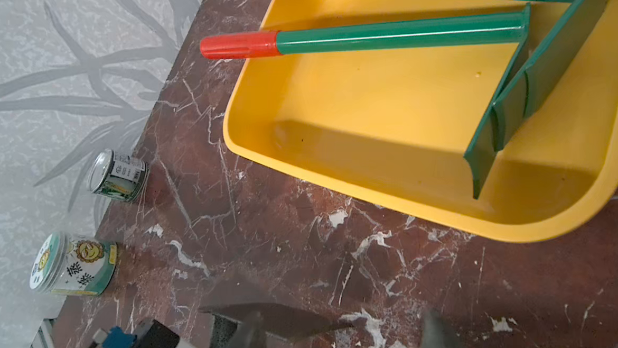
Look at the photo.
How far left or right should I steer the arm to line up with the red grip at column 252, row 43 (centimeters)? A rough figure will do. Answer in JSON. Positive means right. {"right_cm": -10}
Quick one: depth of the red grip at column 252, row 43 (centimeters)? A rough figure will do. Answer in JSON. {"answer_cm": 38}
